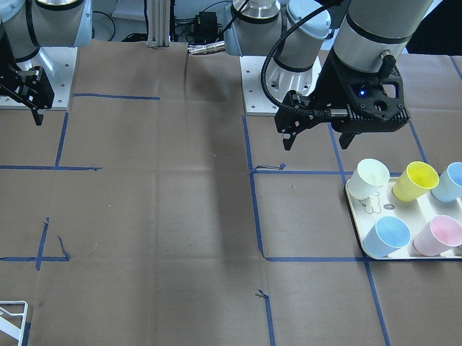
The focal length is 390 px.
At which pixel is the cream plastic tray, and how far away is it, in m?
(415, 212), 0.942 m
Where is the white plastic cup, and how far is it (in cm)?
(369, 175), 94.3 cm
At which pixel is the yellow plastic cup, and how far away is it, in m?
(417, 178), 0.933 m
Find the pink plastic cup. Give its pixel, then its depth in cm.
(443, 233), 87.4 cm
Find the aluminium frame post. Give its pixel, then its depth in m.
(158, 11), 1.090 m
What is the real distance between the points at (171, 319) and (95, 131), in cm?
53.5
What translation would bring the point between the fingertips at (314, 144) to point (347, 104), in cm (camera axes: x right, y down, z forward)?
0.1, -3.3, -12.3
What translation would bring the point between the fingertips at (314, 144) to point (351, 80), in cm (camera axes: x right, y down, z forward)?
-0.8, -5.3, -15.4
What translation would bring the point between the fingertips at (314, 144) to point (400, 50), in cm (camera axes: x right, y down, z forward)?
3.2, -7.6, -18.6
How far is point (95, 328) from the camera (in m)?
0.77
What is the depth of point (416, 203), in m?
0.96
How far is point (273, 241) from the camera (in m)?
0.89
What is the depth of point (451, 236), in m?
0.86
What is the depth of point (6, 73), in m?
0.52
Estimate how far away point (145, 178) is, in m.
0.95
